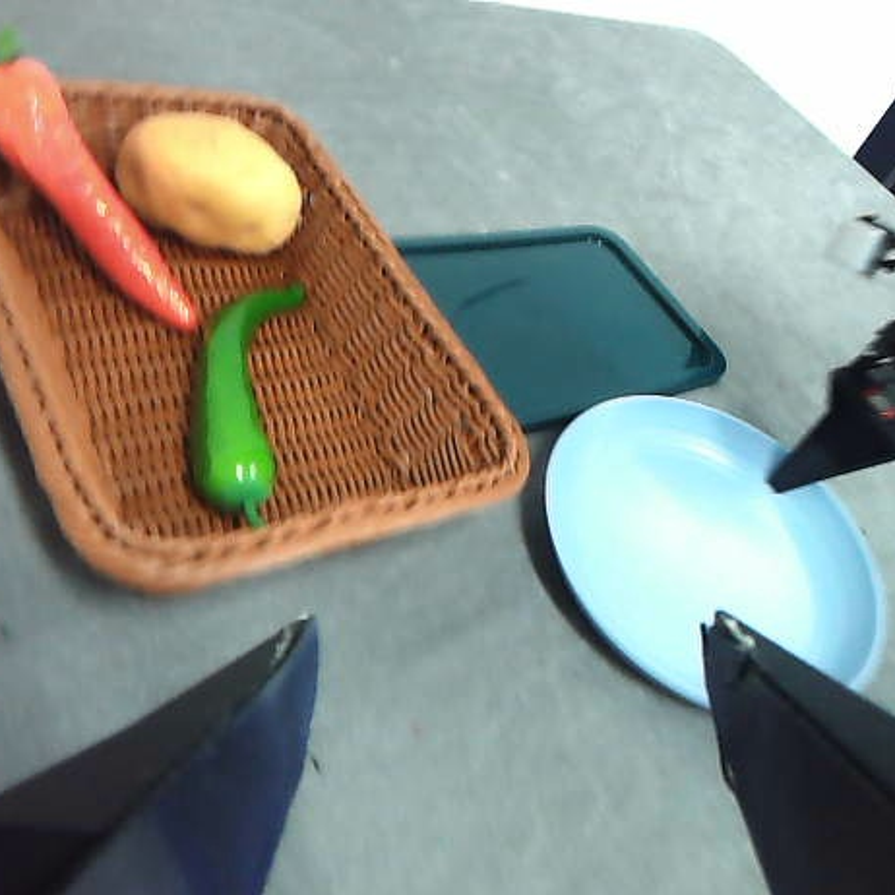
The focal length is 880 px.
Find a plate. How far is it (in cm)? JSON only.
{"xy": [694, 533], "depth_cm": 50.9}
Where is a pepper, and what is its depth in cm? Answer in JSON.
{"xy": [231, 407], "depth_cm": 37.7}
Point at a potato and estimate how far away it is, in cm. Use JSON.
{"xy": [212, 179], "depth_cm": 43.7}
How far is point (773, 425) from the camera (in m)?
0.618
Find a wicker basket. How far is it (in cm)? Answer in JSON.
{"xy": [463, 415], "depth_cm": 41.6}
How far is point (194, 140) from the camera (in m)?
0.437
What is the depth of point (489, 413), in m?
0.409
